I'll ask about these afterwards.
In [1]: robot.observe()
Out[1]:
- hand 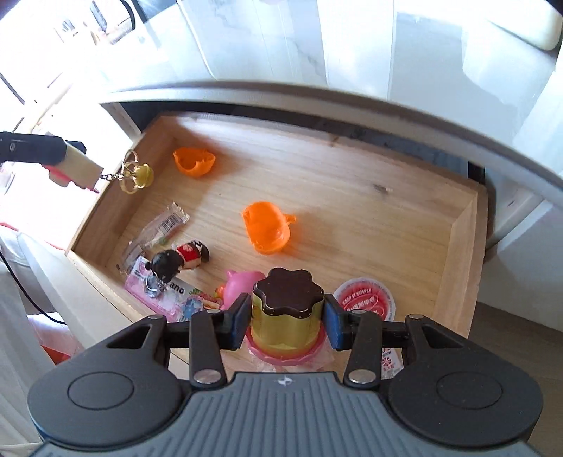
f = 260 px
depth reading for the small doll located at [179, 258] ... 243 mm
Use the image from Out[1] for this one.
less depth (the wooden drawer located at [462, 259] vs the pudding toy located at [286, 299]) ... the pudding toy
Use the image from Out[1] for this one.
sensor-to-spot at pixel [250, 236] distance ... 263 mm
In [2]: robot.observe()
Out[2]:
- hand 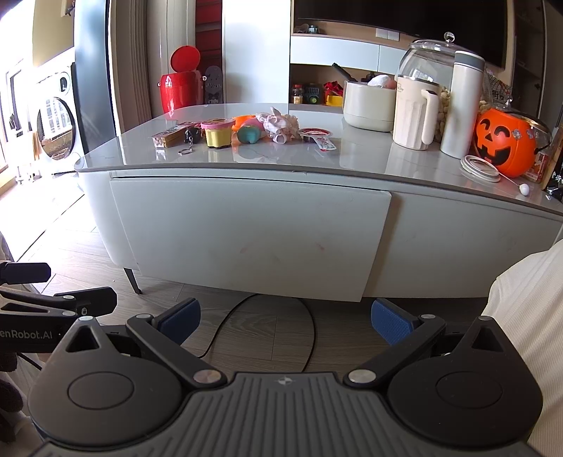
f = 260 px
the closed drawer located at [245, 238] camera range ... 398 mm
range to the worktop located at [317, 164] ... 338 mm
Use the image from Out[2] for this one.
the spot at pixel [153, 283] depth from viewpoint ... 669 mm
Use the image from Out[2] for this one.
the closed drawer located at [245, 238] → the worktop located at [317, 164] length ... 154 mm
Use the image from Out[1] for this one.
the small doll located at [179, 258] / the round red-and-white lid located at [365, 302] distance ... 180 mm
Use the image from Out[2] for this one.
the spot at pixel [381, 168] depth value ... 340 mm
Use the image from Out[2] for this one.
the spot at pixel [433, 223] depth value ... 352 mm
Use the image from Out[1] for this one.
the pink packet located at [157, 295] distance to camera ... 248 mm
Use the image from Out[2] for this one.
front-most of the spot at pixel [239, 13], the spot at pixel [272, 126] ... the spot at pixel [272, 126]
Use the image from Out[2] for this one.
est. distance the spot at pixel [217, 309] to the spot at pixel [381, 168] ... 491 mm
